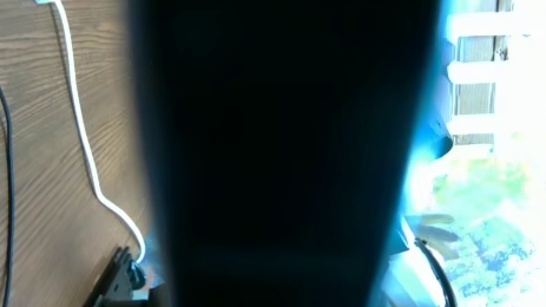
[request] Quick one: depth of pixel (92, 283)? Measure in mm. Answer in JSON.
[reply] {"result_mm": 554}
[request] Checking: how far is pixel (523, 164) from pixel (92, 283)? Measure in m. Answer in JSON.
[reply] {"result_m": 1.09}
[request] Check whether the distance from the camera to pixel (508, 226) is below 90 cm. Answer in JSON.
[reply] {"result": false}
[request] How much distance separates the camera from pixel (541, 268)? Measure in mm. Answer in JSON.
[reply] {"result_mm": 1204}
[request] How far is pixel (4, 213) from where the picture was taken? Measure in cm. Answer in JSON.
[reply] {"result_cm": 39}
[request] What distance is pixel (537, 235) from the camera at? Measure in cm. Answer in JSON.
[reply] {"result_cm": 116}
